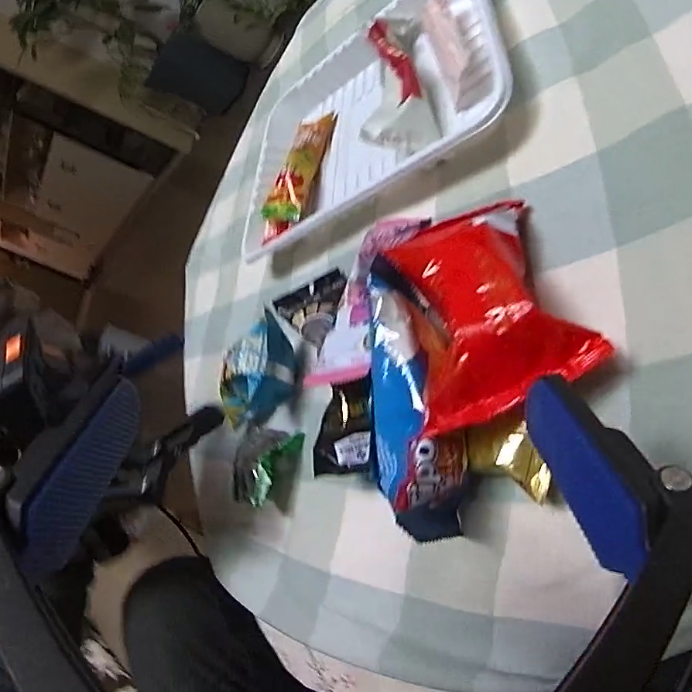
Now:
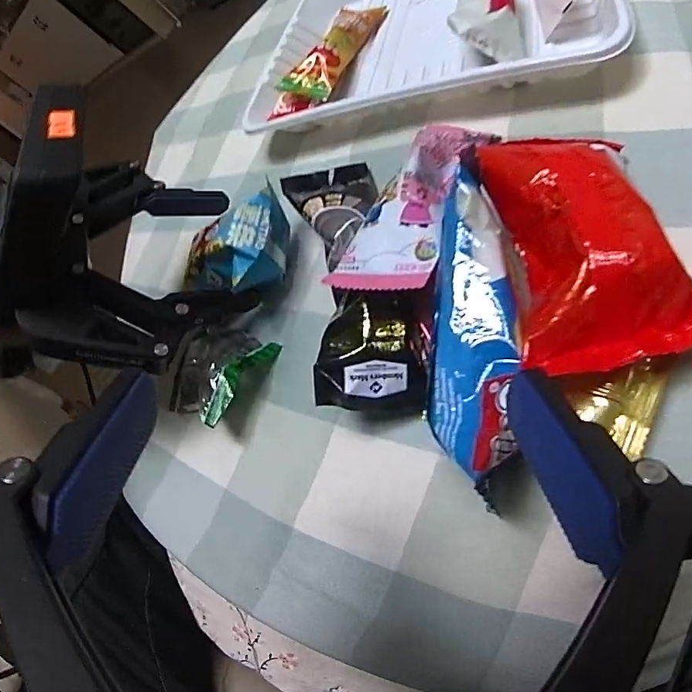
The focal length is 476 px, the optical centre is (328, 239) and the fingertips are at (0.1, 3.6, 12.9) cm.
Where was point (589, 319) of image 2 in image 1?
[470, 380]
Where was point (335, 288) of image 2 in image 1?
[322, 384]
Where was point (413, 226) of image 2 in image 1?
[359, 324]
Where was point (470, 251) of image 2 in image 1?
[385, 344]
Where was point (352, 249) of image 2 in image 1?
[323, 352]
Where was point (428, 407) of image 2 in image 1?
[377, 468]
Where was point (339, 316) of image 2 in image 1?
[330, 403]
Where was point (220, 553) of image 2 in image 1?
[283, 603]
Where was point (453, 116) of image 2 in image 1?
[396, 207]
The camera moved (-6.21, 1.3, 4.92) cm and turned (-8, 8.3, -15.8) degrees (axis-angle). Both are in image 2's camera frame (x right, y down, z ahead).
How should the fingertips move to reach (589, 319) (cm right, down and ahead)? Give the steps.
Same point in image 1: (470, 380)
Lens distortion: too large to triangulate
Depth ≈ 12.3 cm
Right of the camera ≈ 7.6 cm
Down from the camera ≈ 2.3 cm
From the fingertips = (right, down, depth) - fingertips = (7.6, 2.3, 12.3) - (0.1, 3.6, 12.9) = (7.5, -1.3, -0.6) cm
Between the fingers? no
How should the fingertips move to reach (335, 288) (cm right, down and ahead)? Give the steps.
Same point in image 1: (322, 384)
Lens distortion: small
Without the rotation = (322, 384) rotated by (8, -8.3, 15.8) degrees = (224, 300)
Disparity in x = 224 - 335 = -111 px
Pixels from centre = 224 - 328 = -104 px
Depth = (focal length * move right - pixels from centre * move ahead) / disparity = (476 * (-6.21) - (-104) * 4.92) / (-111) = (-2955.96 - (-511.68)) / (-111) = -2444.28 / (-111) = 22.0 cm
Right of the camera = (x - centre x) * depth / focal length = (335 - 328) * 22.0 / 476 = 0.3 cm
Down from the camera = (y - centre y) * depth / focal length = (288 - 239) * 22.0 / 476 = 2.3 cm
From the fingertips = (right, down, depth) - fingertips = (0.3, 2.3, 22.0) - (0.1, 3.6, 12.9) = (0.2, -1.3, 9.1) cm
Between the fingers? no
